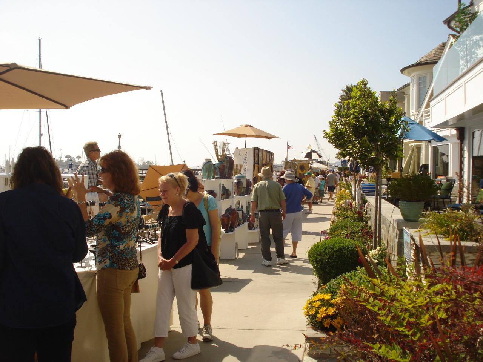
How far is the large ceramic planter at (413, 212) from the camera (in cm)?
559.8
